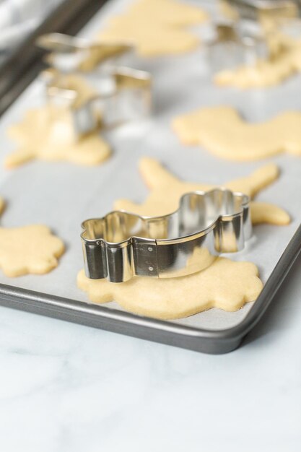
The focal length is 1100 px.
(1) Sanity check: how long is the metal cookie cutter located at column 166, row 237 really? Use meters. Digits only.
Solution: 0.088
